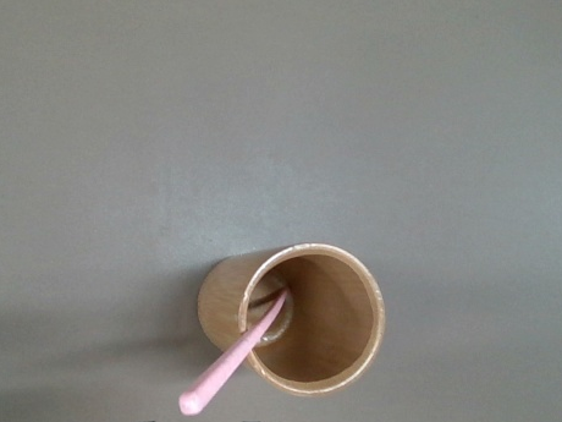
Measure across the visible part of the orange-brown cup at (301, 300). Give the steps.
Actual size ≈ 7.2 cm
Endpoints: (254, 370), (337, 249)
Apparent size = sqrt((337 - 254)^2 + (370 - 249)^2) = 147 px
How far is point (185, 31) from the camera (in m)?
0.341
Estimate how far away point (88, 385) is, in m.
0.332
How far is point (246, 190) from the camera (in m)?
0.354
